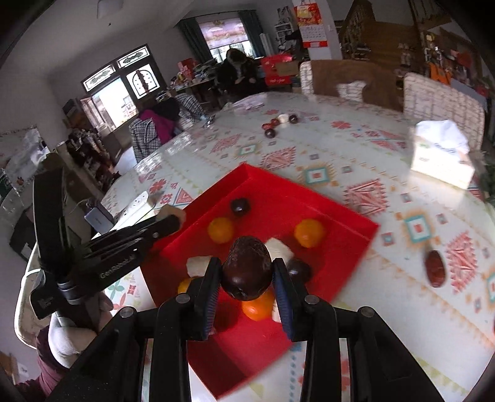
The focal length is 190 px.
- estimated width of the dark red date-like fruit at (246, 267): 3 cm
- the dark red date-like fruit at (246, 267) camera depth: 11 cm
